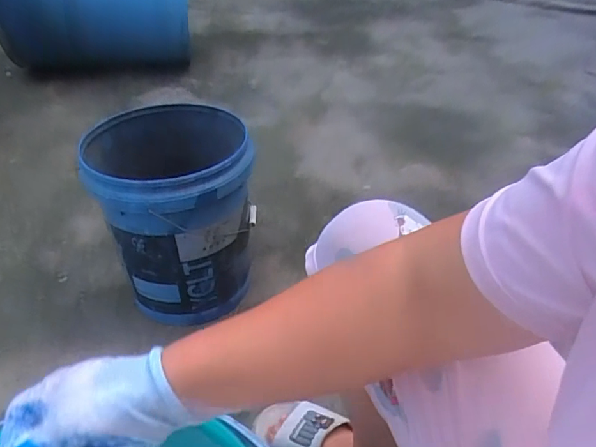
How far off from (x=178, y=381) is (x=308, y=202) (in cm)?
122.3

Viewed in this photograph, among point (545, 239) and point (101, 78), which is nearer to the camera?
point (545, 239)

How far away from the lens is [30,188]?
1.49 m

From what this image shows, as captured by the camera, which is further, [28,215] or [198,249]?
[28,215]

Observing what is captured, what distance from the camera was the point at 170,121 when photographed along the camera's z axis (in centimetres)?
99.4

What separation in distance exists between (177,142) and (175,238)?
0.26 m

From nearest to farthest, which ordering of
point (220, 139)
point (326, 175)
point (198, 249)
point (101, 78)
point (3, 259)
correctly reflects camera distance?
point (198, 249) < point (220, 139) < point (3, 259) < point (326, 175) < point (101, 78)

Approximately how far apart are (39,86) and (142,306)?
55.46 inches

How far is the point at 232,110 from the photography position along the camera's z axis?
2.25 metres

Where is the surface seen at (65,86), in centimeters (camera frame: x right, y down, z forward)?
(-99.3, -58.5, 203.3)

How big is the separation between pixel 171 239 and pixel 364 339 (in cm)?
58.1

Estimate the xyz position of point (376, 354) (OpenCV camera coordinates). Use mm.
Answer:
(60, 101, 366)

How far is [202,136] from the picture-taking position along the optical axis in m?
1.02

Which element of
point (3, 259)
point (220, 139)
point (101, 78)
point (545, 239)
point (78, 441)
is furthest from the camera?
point (101, 78)

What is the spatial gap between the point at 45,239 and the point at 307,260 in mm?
988

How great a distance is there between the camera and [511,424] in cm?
39.8

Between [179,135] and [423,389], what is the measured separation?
76.6 cm

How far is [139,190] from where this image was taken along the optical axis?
2.567 feet

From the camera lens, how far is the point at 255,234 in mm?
1307

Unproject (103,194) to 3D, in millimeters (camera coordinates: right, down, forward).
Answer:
(-325, -49, 795)

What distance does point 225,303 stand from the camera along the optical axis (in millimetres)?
1069

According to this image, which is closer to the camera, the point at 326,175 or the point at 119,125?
the point at 119,125

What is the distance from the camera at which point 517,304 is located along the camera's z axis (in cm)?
28.8
